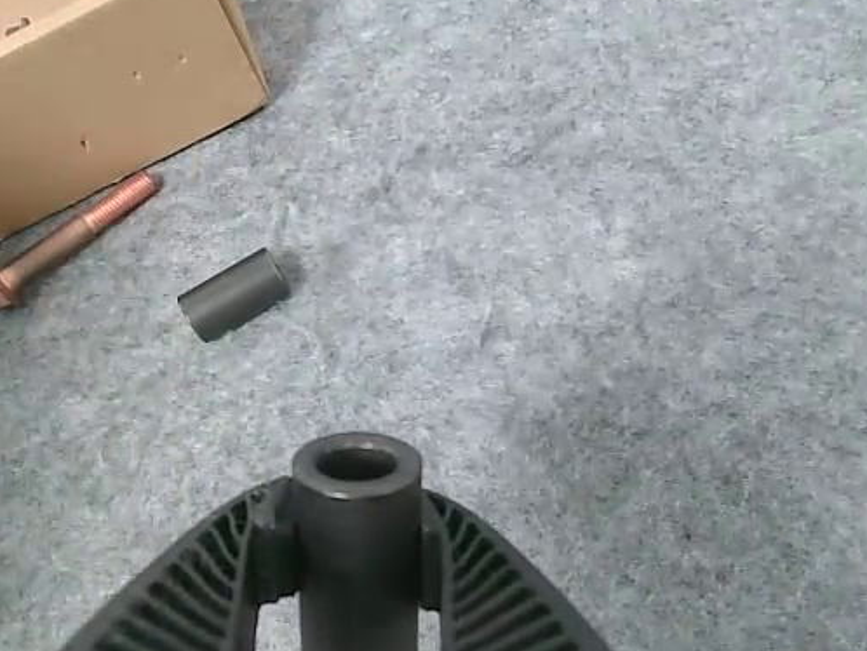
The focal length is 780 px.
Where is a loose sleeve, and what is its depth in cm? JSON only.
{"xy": [234, 293], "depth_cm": 25.7}
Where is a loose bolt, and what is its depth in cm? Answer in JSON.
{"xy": [65, 241], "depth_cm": 28.8}
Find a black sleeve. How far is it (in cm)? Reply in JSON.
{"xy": [356, 554], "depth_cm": 11.9}
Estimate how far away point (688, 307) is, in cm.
23.9
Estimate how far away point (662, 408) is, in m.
0.229
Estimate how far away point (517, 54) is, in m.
0.292
